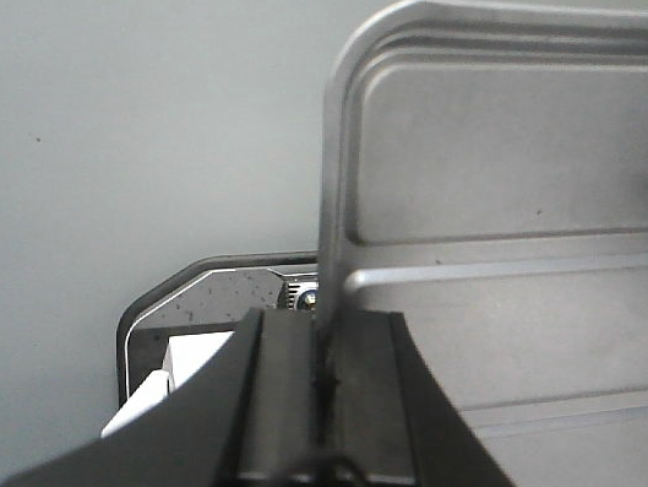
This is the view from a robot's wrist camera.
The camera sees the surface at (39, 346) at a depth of 91.0 cm.
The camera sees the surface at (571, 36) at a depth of 13.3 cm.
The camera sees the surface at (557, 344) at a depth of 18.0 cm.
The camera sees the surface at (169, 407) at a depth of 8.8 cm.
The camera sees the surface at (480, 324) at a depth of 17.0 cm.
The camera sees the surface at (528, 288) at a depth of 16.8 cm.
